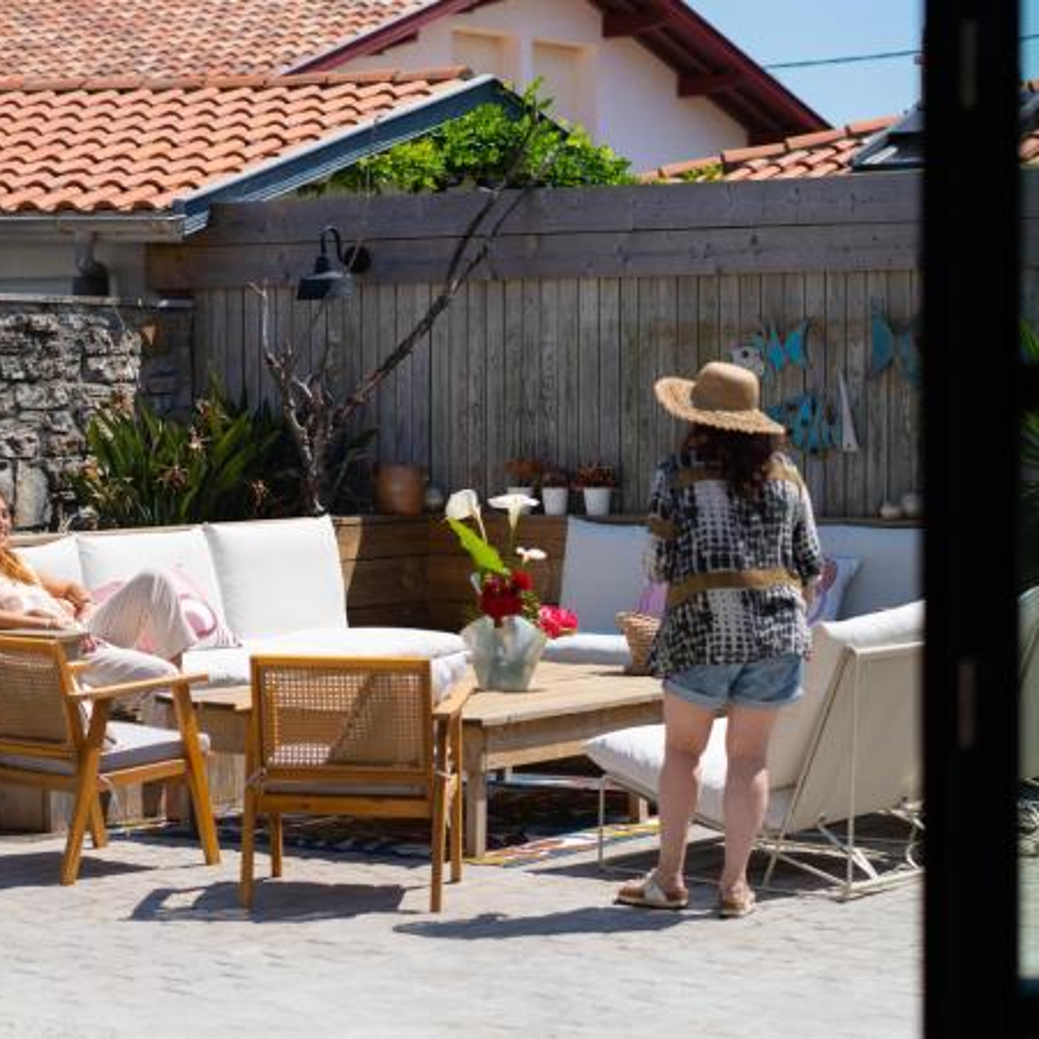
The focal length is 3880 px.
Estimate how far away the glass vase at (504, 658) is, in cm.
1394.0
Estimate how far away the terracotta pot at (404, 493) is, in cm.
1892.7
